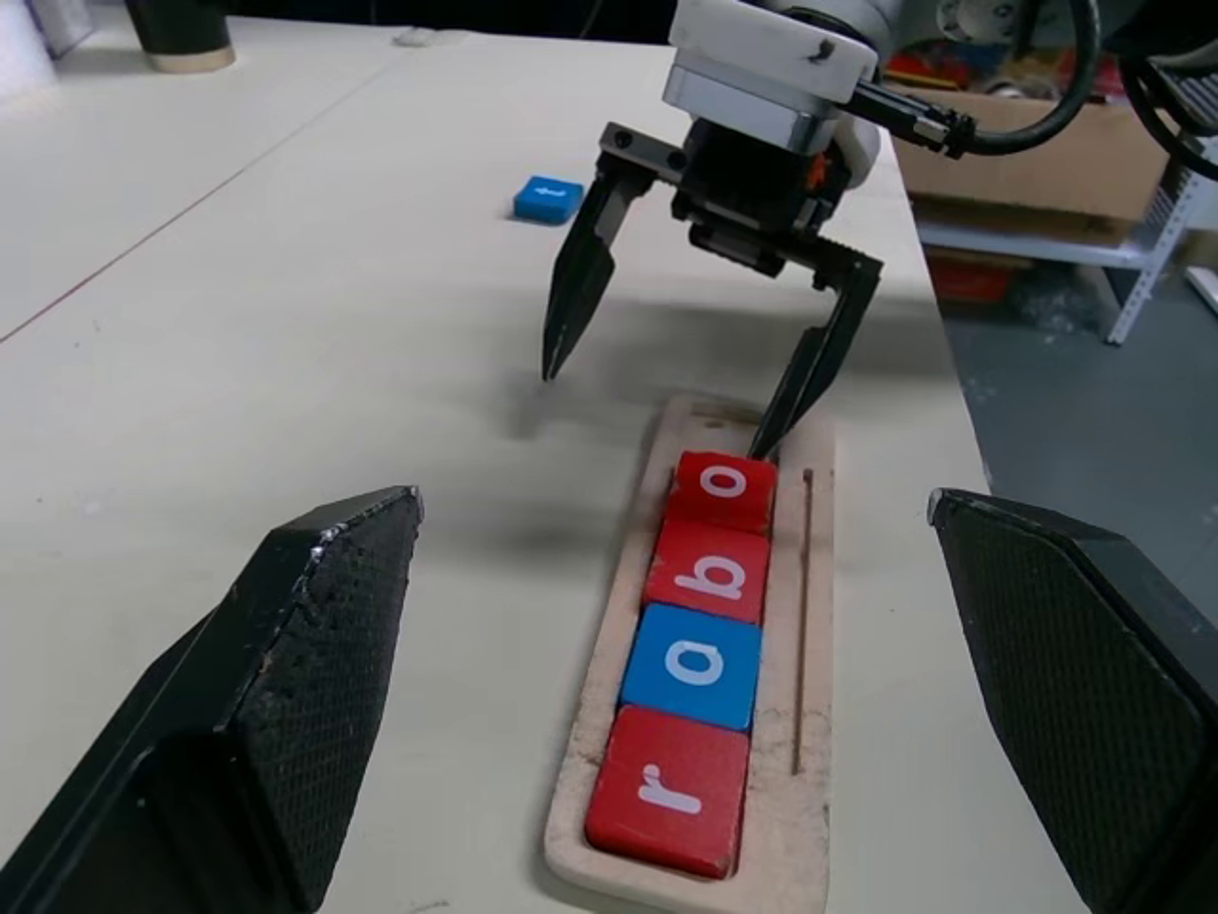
Prompt: distance from camera to the pale bare-wood tray? [cm] Number only.
Response: 15.9

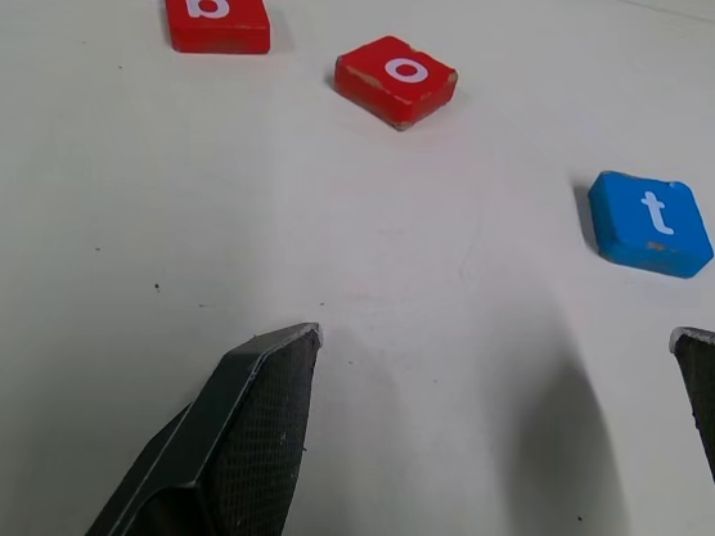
Prompt: distance from camera to the blue block? [cm] Number only.
Response: 14.7

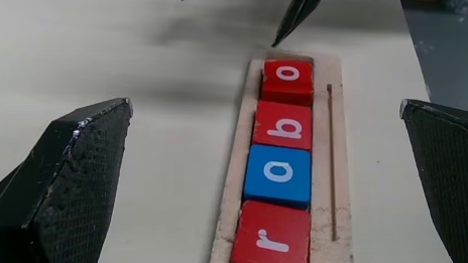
Prompt: distance from camera to the blue block @ x=278, y=172? [cm] Number only.
Response: 19.8

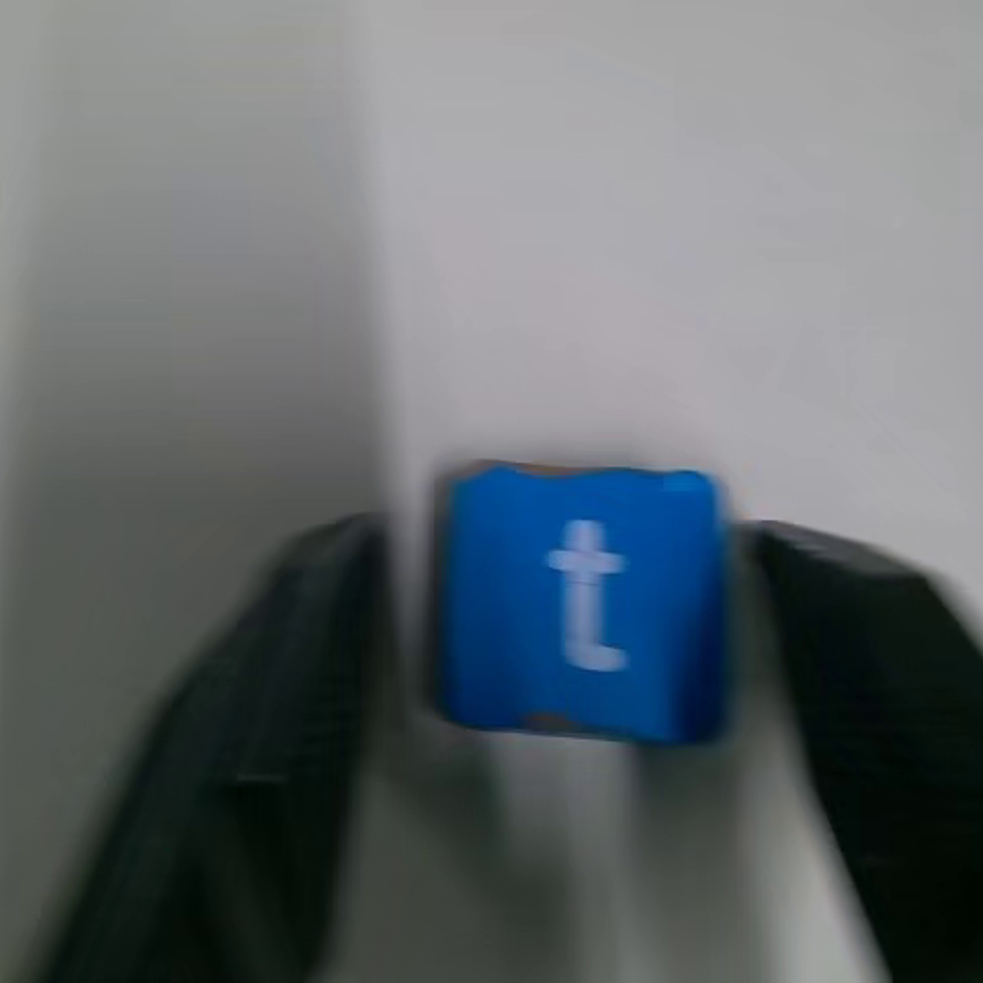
Prompt: distance from camera to the blue block? [cm] Number only.
Response: 9.3

